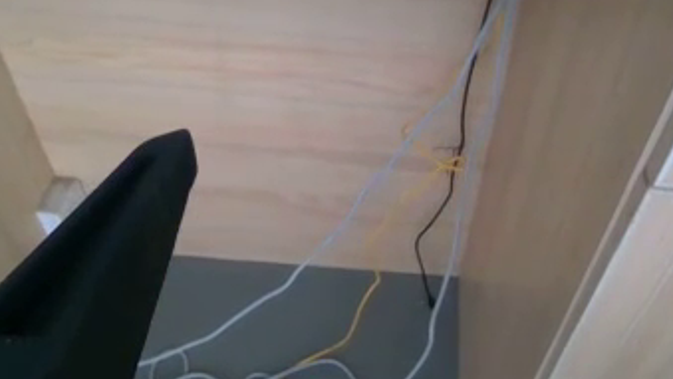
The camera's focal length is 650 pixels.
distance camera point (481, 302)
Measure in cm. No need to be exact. 94 cm.
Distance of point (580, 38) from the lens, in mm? That's 530 mm.
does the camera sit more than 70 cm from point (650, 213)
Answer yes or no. No
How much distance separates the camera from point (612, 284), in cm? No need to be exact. I'd estimate 46 cm.
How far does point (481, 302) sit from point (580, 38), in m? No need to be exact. I'd say 0.50 m.
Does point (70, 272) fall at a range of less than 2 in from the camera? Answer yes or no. No
